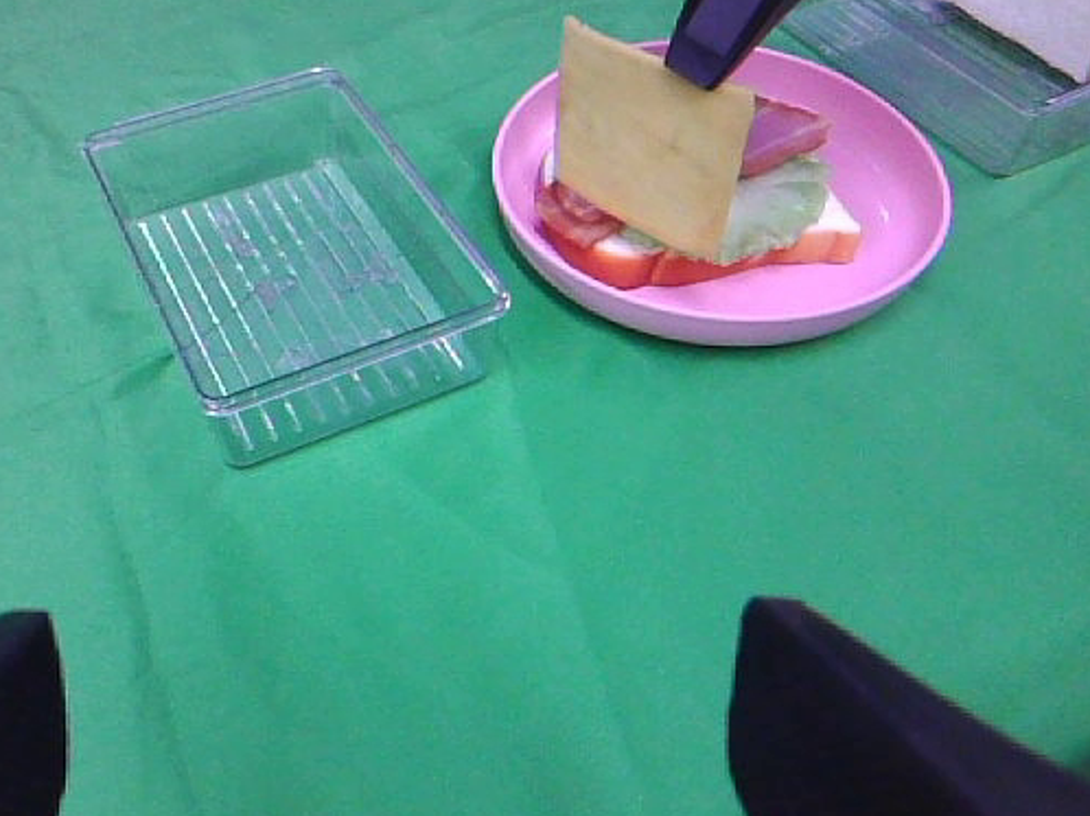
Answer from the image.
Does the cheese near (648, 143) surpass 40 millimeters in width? yep
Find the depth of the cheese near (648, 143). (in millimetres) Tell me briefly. The camera depth at the cheese near (648, 143) is 458 millimeters.
